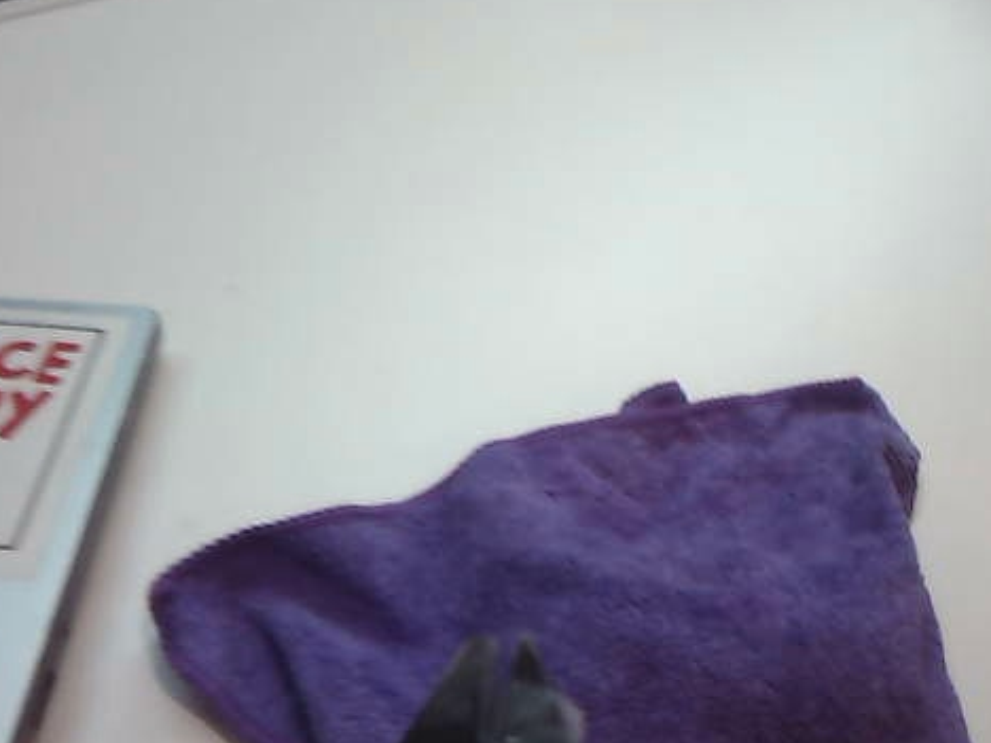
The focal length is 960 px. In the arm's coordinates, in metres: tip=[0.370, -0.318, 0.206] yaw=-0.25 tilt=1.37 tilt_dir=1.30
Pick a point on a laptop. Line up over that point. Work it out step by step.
Laptop: pixel (20, 386)
Going straight down, the gripper lands: below the picture
Offset right in the picture ~ -0.143 m
Offset up in the picture ~ 0.146 m
Picture right, in the arm's axes = (cos(yaw), sin(yaw)) = (cos(-0.25), sin(-0.25)) = (0.969, -0.247)
Picture up, in the arm's axes = (-sin(yaw), cos(yaw)) = (0.247, 0.969)
Move = offset right * picture right + offset up * picture up = -0.143 * (0.969, -0.247) + 0.146 * (0.247, 0.969) = (-0.103, 0.177) m
New position = tip + move = (0.370, -0.318) + (-0.103, 0.177) = (0.267, -0.141) m
Length of the move = sqrt((-0.103)**2 + 0.177**2) = 0.205 m
Lined up to begin with (within 0.02 m)? 0.205 >= 0.02, so no
